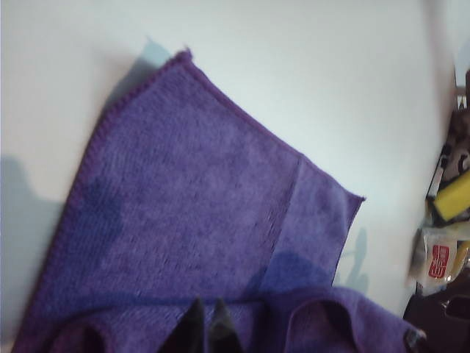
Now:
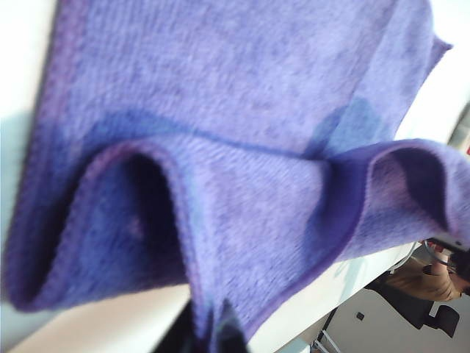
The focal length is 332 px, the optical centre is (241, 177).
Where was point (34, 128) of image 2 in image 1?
[30, 308]
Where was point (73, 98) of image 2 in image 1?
[56, 287]
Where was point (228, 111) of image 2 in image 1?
[165, 276]
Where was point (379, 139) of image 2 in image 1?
[316, 275]
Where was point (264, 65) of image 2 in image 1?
[192, 242]
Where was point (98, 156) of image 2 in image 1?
[66, 322]
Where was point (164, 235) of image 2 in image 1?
out of view
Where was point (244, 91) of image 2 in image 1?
[177, 261]
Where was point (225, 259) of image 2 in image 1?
out of view
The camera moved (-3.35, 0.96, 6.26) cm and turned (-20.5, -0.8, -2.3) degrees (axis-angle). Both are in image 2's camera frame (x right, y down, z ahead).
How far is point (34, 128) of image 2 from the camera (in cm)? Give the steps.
In image 1: (30, 308)
Lens distortion: small
With the camera's turn undone = (30, 308) rotated by (20.5, 0.8, 2.3) degrees = (48, 175)
Parallax in y = 175 - 128 = 47 px
Pixels from centre = 175 - 177 = -2 px
Depth = (focal length * move down - pixels from centre * move ahead) / parallax = (332 * 0.96 - (-2) * 6.26) / 47 = (318.72 - (-12.52)) / 47 = 331.24 / 47 = 7.0 cm
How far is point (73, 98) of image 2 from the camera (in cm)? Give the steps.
In image 1: (56, 287)
Lens distortion: small
With the camera's turn undone = (56, 287) rotated by (20.5, 0.8, 2.3) degrees = (69, 157)
Parallax in y = 157 - 98 = 59 px
Pixels from centre = 157 - 177 = -20 px
Depth = (focal length * move down - pixels from centre * move ahead) / parallax = (332 * 0.96 - (-20) * 6.26) / 59 = (318.72 - (-125.2)) / 59 = 443.92 / 59 = 7.5 cm
